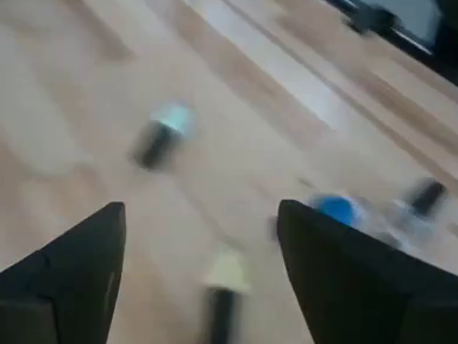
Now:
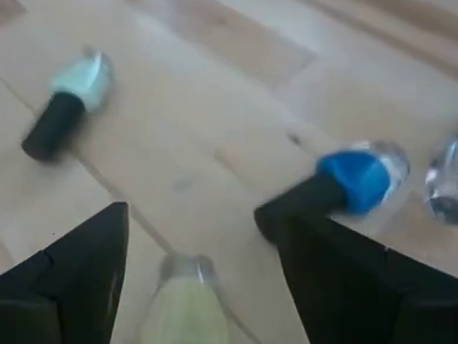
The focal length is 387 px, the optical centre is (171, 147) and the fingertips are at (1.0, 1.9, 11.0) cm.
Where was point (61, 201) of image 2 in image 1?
[155, 196]
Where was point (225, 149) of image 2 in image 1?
[262, 181]
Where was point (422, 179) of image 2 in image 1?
[376, 220]
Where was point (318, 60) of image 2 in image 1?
[329, 131]
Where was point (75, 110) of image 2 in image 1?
[165, 138]
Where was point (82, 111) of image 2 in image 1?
[172, 140]
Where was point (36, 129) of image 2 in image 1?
[143, 147]
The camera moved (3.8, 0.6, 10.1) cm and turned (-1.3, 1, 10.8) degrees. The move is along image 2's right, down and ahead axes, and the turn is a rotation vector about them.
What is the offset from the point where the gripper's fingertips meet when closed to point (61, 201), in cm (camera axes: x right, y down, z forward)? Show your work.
Match in image 1: (155, 196)
Lens distortion: small
With the camera's turn undone = (155, 196) rotated by (1.3, -1, -10.8) degrees = (157, 190)
Parallax in x = 157 − 61 = 96 px
Pixels from centre = 157 − 171 = -14 px
Depth = (focal length × move right − pixels from centre × move ahead) ÷ parallax = (387 × 3.8 − (-14) × 10.1) ÷ 96 = (1470.6 − (-141.4)) ÷ 96 = 1612 ÷ 96 = 16.8 cm
Right of the camera = (x − centre x) × depth ÷ focal length = (61 − 171) × 16.8 ÷ 387 = -4.8 cm
Down from the camera = (y − centre y) × depth ÷ focal length = (201 − 147) × 16.8 ÷ 387 = 2.3 cm
From the fingertips = (right, down, depth) − fingertips = (-4.8, 2.3, 16.8) − (1.0, 1.9, 11.0) = (-5.8, 0.4, 5.8) cm
Between the fingers? no
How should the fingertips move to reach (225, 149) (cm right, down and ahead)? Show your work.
Match in image 1: (262, 181)
Lens distortion: small
With the camera's turn undone = (262, 181) rotated by (1.3, -1, -10.8) degrees = (259, 155)
Parallax in x = 259 − 225 = 34 px
Pixels from centre = 259 − 171 = 88 px
Depth = (focal length × move right − pixels from centre × move ahead) ÷ parallax = (387 × 3.8 − 88 × 10.1) ÷ 34 = (1470.6 − 888.8) ÷ 34 = 581.8 ÷ 34 = 17.1 cm
Right of the camera = (x − centre x) × depth ÷ focal length = (225 − 171) × 17.1 ÷ 387 = 2.4 cm
Down from the camera = (y − centre y) × depth ÷ focal length = (149 − 147) × 17.1 ÷ 387 = 0.1 cm
From the fingertips = (right, down, depth) − fingertips = (2.4, 0.1, 17.1) − (1.0, 1.9, 11.0) = (1.4, -1.8, 6.1) cm
Between the fingers? no
